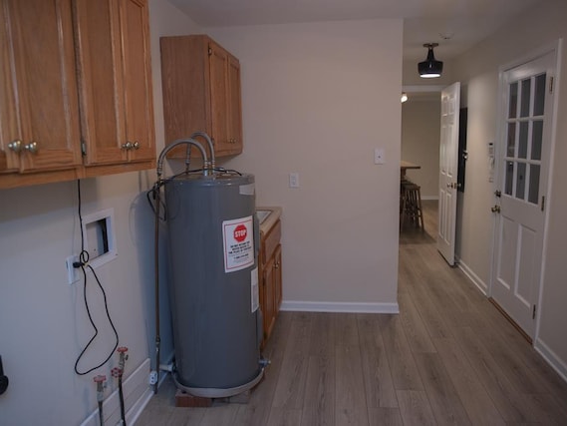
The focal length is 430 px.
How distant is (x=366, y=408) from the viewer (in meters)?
2.39

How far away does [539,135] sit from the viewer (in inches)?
120

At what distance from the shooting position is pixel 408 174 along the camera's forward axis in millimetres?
9915

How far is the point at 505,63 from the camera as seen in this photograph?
3.61 m

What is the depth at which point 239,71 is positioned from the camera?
347 cm

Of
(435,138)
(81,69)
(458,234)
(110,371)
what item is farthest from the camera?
(435,138)

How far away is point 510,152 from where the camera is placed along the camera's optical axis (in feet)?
11.6

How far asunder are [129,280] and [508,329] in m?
2.81

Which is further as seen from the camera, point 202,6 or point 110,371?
point 202,6

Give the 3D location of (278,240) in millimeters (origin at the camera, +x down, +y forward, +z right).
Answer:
(223, 3473, -40)

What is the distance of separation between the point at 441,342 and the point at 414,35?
269 cm

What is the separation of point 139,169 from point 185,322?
991 mm

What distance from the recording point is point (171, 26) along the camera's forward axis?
2.83m

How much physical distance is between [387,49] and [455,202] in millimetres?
2184

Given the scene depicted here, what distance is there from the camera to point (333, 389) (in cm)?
258

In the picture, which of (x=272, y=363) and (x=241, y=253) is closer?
(x=241, y=253)

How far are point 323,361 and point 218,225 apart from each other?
1305mm

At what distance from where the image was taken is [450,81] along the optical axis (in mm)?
5331

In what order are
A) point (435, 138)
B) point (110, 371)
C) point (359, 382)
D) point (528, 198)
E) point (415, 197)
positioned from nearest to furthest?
point (110, 371), point (359, 382), point (528, 198), point (415, 197), point (435, 138)

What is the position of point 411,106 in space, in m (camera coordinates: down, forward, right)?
(-2.40, 9.75, 2.87)

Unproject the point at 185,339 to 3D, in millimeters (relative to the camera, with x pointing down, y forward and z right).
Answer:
(694, 2387, -536)

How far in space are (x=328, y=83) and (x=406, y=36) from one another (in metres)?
1.12

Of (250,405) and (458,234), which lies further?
(458,234)
